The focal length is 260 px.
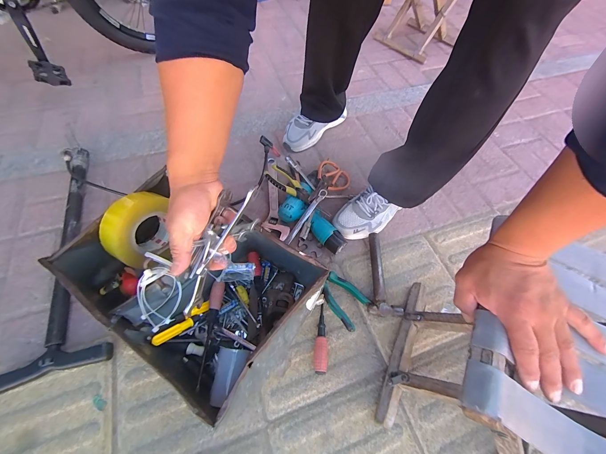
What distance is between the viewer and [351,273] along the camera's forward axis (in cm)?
62.3

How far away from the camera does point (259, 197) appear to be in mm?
726

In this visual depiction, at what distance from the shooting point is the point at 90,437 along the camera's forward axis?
438mm

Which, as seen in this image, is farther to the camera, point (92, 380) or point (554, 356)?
point (92, 380)

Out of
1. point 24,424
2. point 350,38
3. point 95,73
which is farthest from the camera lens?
point 95,73

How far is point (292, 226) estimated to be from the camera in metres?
0.679

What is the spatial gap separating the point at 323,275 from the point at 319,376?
22.1 cm

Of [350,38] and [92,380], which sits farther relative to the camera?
[350,38]

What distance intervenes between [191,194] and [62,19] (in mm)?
1336

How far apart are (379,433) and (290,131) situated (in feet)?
2.528

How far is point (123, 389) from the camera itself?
1.558 ft

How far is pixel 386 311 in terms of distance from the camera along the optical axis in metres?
0.553

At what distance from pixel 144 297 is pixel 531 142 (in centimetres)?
121.4

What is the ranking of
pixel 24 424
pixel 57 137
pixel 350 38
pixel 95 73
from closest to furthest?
pixel 24 424 → pixel 350 38 → pixel 57 137 → pixel 95 73

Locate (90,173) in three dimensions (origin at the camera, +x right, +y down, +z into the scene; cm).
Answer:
(-58.6, -14.9, 71.7)

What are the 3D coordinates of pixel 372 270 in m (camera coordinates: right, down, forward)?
(0.165, 0.103, 0.618)

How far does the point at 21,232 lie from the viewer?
620 mm

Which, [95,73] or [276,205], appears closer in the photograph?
[276,205]

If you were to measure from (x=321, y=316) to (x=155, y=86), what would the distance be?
94.9 cm

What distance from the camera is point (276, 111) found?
2.992ft

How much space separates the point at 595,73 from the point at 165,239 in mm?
662

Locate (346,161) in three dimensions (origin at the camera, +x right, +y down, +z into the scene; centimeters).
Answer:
(13.7, -20.5, 81.6)

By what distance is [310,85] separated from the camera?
734mm
